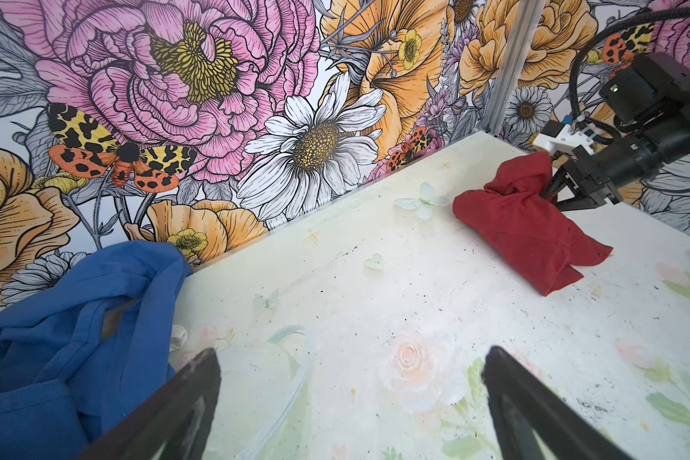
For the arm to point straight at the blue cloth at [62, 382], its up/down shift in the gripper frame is 7.6 in down.
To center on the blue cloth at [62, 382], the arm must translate left.
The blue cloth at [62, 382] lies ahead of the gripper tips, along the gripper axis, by 4.8 in.
